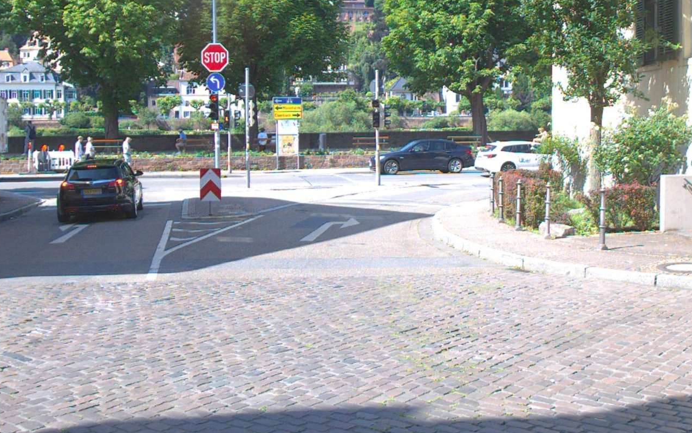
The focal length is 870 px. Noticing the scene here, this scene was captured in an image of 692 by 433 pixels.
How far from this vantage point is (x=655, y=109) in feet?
51.3

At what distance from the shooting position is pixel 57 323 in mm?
8282

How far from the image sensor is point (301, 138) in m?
53.8

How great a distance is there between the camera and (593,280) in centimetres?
1056

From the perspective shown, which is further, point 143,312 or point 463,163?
point 463,163

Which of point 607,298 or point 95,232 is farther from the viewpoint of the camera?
point 95,232

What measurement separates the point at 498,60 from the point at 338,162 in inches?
484

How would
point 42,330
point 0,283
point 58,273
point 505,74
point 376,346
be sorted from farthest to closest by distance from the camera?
point 505,74 → point 58,273 → point 0,283 → point 42,330 → point 376,346

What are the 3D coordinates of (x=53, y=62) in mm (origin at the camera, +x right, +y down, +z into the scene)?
(-16218, -8116, 48477)

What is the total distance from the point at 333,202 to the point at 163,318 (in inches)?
645

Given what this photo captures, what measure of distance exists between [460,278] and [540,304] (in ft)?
6.09

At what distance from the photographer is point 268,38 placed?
50446 millimetres

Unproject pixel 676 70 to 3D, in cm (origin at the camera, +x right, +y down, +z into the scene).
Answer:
(653, -274, 1706)

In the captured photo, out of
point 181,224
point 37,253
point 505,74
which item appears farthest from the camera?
point 505,74

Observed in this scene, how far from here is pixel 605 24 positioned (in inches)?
635

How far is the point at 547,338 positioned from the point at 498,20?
4788 centimetres

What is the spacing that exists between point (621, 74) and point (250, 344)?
38.6 feet

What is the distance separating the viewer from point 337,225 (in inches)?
735

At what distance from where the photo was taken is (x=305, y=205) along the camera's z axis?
2384 cm

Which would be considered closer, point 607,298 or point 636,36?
point 607,298

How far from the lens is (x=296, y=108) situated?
4515 centimetres

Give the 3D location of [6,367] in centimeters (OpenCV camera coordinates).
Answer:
(-246, 104, 645)

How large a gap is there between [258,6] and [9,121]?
1376cm
